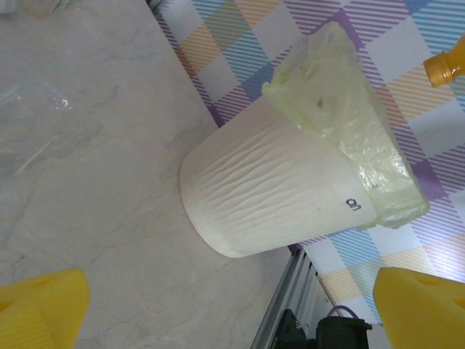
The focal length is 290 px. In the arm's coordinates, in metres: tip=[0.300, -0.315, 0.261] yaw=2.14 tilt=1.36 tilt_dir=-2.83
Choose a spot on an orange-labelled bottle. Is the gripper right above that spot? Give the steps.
Orange-labelled bottle: at (446, 65)
Spot straight below the gripper: below the picture
Gap right in the picture ≈ 0.153 m
Gap up in the picture ≈ 0.218 m
Picture right, in the arm's axes = (cos(yaw), sin(yaw)) = (cos(2.14), sin(2.14)) = (-0.539, 0.842)
Picture up, in the arm's axes = (-sin(yaw), cos(yaw)) = (-0.842, -0.539)
Move = gap right × picture right + gap up × picture up = 0.153 × (-0.539, 0.842) + 0.218 × (-0.842, -0.539) = (-0.266, 0.011) m
New position = tip + move = (0.300, -0.315) + (-0.266, 0.011) = (0.034, -0.304) m
Distance to move = √((-0.266)² + 0.011²) = 0.266 m
Lined up (within 0.02 m)? 0.266 ≥ 0.02, so no
